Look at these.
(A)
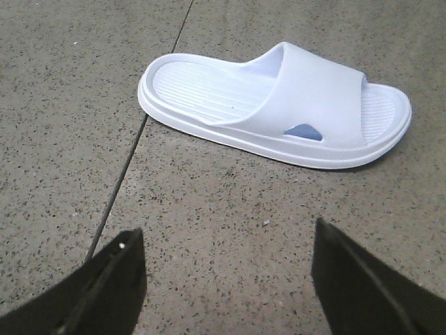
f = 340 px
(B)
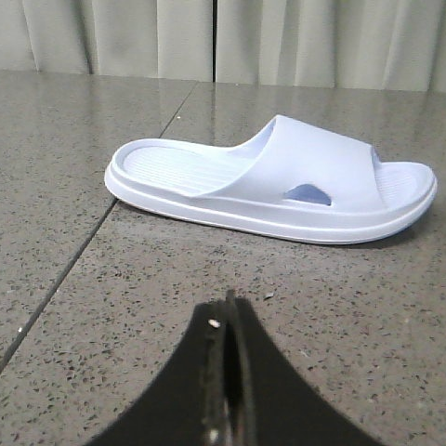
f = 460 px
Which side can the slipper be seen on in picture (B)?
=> right
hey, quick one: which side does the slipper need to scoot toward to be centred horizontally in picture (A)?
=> left
